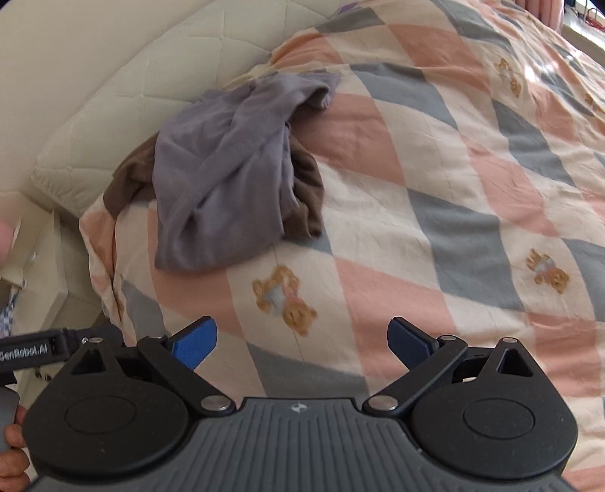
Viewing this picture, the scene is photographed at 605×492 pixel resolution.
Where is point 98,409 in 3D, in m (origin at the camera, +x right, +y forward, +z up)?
(-0.047, 0.045, -0.035)

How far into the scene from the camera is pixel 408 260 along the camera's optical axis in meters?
0.317

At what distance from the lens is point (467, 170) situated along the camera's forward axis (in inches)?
13.41

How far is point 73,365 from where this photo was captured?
0.199 ft

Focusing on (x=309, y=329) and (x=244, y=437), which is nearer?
(x=244, y=437)

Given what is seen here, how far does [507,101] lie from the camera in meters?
0.358

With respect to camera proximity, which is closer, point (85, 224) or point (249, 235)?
point (249, 235)

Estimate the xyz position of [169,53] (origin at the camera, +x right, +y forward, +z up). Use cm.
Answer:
(-29.2, 45.7, 45.2)

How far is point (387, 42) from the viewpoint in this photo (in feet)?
1.284

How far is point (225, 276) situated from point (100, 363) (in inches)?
10.04

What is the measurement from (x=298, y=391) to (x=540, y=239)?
1.338ft

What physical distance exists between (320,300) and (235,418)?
0.251 metres

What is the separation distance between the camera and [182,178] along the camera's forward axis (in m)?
0.310

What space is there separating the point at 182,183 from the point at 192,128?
4.86 inches

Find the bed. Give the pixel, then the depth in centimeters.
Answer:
(454, 227), 32.9 centimeters

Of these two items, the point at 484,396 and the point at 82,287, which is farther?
the point at 82,287

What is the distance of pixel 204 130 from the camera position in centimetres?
35.4

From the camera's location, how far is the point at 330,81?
1.208 ft
